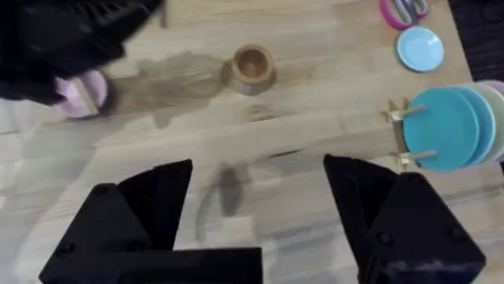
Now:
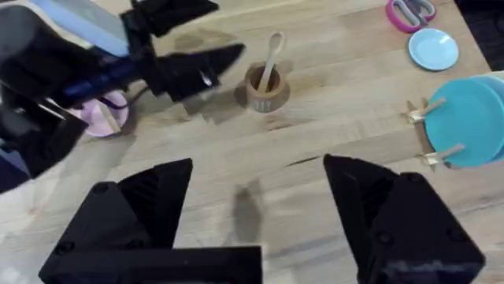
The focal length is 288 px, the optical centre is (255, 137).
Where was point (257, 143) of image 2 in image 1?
[240, 133]
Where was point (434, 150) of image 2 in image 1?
[408, 150]
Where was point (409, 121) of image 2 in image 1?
[389, 120]
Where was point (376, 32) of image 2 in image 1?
[367, 26]
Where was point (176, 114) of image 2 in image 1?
[158, 98]
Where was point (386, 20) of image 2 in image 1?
[378, 13]
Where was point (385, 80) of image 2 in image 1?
[371, 76]
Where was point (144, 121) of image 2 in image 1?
[124, 102]
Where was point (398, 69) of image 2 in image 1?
[384, 67]
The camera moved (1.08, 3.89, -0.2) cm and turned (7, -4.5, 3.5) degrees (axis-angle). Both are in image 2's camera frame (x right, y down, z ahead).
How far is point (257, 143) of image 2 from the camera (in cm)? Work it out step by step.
Match in image 1: (240, 133)
Lens distortion: small
With the camera's turn undone = (240, 133) rotated by (-7, 4.5, -3.5) degrees = (263, 169)
Disparity in y = 169 − 143 = 26 px
Pixels from centre = 169 − 137 = 32 px
Depth = (focal length × move down − pixels from centre × move ahead) ÷ disparity = (288 × 3.89 − 32 × (-0.2)) ÷ 26 = (1120.32 − (-6.4)) ÷ 26 = 1126.72 ÷ 26 = 43.3 cm
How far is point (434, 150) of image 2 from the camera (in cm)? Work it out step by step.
Match in image 1: (408, 150)
Lens distortion: small
With the camera's turn undone = (408, 150) rotated by (-7, 4.5, -3.5) degrees = (442, 176)
Disparity in y = 176 − 150 = 26 px
Pixels from centre = 176 − 137 = 39 px
Depth = (focal length × move down − pixels from centre × move ahead) ÷ disparity = (288 × 3.89 − 39 × (-0.2)) ÷ 26 = (1120.32 − (-7.8)) ÷ 26 = 1128.12 ÷ 26 = 43.4 cm
